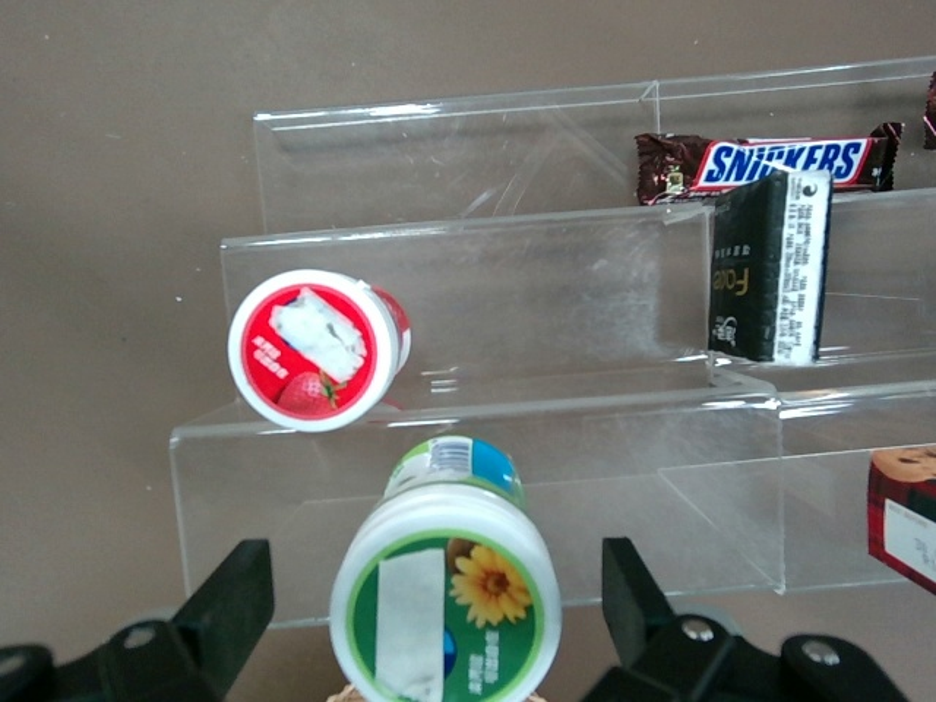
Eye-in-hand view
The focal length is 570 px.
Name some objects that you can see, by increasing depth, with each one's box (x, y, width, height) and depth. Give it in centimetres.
- green and white jar: [331, 436, 231, 266], 12.7 cm
- red and white jar: [228, 269, 183, 162], 18.5 cm
- red cookie box: [867, 445, 69, 149], 19.3 cm
- clear acrylic display stand: [171, 58, 765, 568], 21.2 cm
- Snickers bar: [636, 123, 266, 82], 31.3 cm

